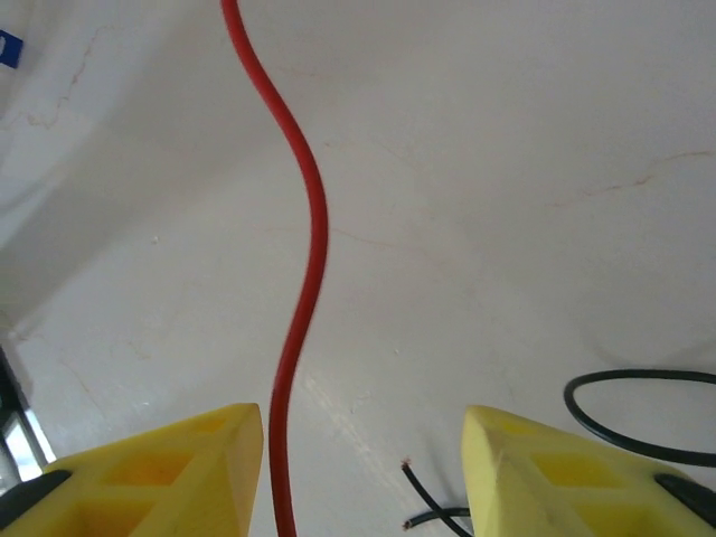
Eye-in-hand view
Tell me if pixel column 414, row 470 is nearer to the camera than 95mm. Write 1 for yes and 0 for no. 0
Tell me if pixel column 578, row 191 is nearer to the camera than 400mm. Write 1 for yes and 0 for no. 1
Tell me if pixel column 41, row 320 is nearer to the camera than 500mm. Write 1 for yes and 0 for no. 1
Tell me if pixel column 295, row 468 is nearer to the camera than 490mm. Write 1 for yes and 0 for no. 1
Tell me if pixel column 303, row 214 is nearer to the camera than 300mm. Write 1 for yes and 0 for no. 1
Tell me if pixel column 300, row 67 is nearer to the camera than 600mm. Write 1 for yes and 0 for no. 1
